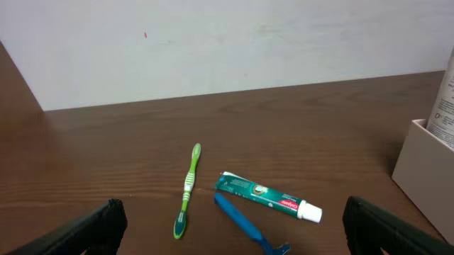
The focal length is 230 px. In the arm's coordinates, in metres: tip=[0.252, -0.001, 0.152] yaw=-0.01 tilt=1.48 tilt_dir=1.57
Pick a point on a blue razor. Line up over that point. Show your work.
Blue razor: pixel (228, 207)
Going straight down, the gripper lands: below the picture
Offset right in the picture ≈ -0.013 m
Offset up in the picture ≈ 0.125 m
Picture right, in the arm's axes = (cos(yaw), sin(yaw)) = (cos(-0.01), sin(-0.01)) = (1.000, -0.010)
Picture up, in the arm's axes = (-sin(yaw), cos(yaw)) = (0.010, 1.000)
Move = offset right * picture right + offset up * picture up = -0.013 * (1.000, -0.010) + 0.125 * (0.010, 1.000) = (-0.012, 0.125) m
Target = tip + move = (0.252, -0.001) + (-0.012, 0.125) = (0.240, 0.124) m
Length of the move = sqrt((-0.012)^2 + 0.125^2) = 0.126 m
Lined up before moving (within 0.02 m)? 0.126 >= 0.02, so no
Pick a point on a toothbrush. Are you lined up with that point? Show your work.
Toothbrush: pixel (180, 222)
Going straight down, the gripper lands: below the picture
Offset right in the picture ≈ -0.071 m
Offset up in the picture ≈ 0.111 m
Picture right, in the arm's axes = (cos(yaw), sin(yaw)) = (cos(-0.01), sin(-0.01)) = (1.000, -0.010)
Picture up, in the arm's axes = (-sin(yaw), cos(yaw)) = (0.010, 1.000)
Move = offset right * picture right + offset up * picture up = -0.071 * (1.000, -0.010) + 0.111 * (0.010, 1.000) = (-0.070, 0.112) m
Target = tip + move = (0.252, -0.001) + (-0.070, 0.112) = (0.182, 0.111) m
Length of the move = sqrt((-0.070)^2 + 0.112^2) = 0.132 m
Lined up (within 0.02 m)? 0.132 >= 0.02, so no
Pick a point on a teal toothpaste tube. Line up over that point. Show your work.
Teal toothpaste tube: pixel (232, 183)
Going straight down, the gripper lands: below the picture
Offset right in the picture ≈ -0.009 m
Offset up in the picture ≈ 0.166 m
Picture right, in the arm's axes = (cos(yaw), sin(yaw)) = (cos(-0.01), sin(-0.01)) = (1.000, -0.010)
Picture up, in the arm's axes = (-sin(yaw), cos(yaw)) = (0.010, 1.000)
Move = offset right * picture right + offset up * picture up = -0.009 * (1.000, -0.010) + 0.166 * (0.010, 1.000) = (-0.007, 0.166) m
Target = tip + move = (0.252, -0.001) + (-0.007, 0.166) = (0.245, 0.165) m
Length of the move = sqrt((-0.007)^2 + 0.166^2) = 0.166 m
Lined up before moving (within 0.02 m)? 0.166 >= 0.02, so no
